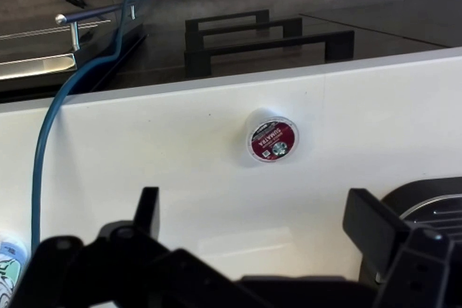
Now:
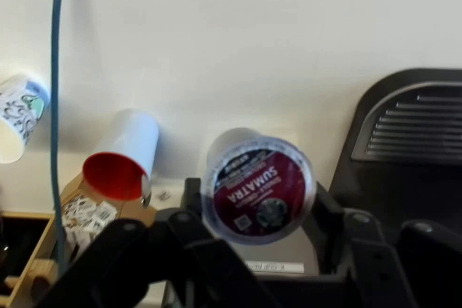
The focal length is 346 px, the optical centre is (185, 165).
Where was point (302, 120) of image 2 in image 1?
[312, 245]
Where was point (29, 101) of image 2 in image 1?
[3, 269]
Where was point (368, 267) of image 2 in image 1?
on the gripper
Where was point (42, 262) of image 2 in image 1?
out of view
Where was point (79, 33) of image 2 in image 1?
[61, 186]
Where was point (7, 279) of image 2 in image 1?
out of view
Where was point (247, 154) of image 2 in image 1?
moved
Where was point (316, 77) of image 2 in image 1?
[320, 200]
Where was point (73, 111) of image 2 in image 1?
hidden
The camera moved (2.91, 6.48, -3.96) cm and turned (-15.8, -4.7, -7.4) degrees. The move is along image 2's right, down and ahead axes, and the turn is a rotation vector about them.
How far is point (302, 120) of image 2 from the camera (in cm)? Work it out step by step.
In image 1: (312, 245)
Lens distortion: small
Corrected for the turn = (312, 245) rotated by (15.8, 4.7, 7.4) degrees = (335, 167)
Parallax in y = 167 - 120 = 47 px
Pixels from centre = 167 - 165 = 2 px
Depth = (focal length × move down - pixels from centre × move ahead) / parallax = (346 × 6.48 - 2 × (-3.96)) / 47 = (2242.08 - (-7.92)) / 47 = 2250 / 47 = 47.9 cm
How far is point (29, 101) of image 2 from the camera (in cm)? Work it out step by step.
In image 1: (3, 269)
Lens distortion: small
Corrected for the turn = (3, 269) rotated by (15.8, 4.7, 7.4) degrees = (38, 148)
Parallax in y = 148 - 101 = 47 px
Pixels from centre = 148 - 165 = -17 px
Depth = (focal length × move down - pixels from centre × move ahead) / parallax = (346 × 6.48 - (-17) × (-3.96)) / 47 = (2242.08 - 67.32) / 47 = 2174.76 / 47 = 46.3 cm
